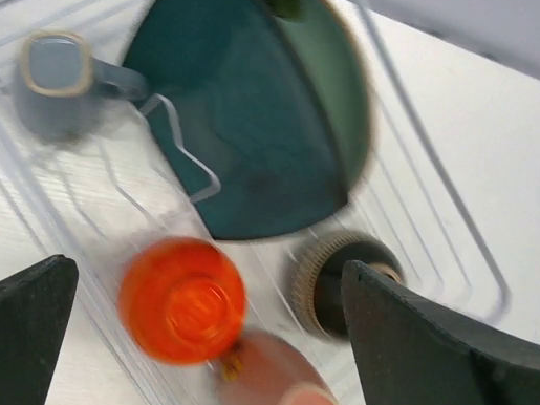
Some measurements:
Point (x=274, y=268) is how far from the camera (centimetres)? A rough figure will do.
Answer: roughly 45 cm
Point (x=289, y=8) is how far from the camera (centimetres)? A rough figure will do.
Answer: roughly 28 cm
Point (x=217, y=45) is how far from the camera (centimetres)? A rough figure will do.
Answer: roughly 27 cm
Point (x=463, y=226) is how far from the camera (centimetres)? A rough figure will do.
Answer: roughly 55 cm
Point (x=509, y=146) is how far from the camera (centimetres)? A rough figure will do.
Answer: roughly 59 cm
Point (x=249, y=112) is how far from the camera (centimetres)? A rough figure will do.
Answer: roughly 29 cm
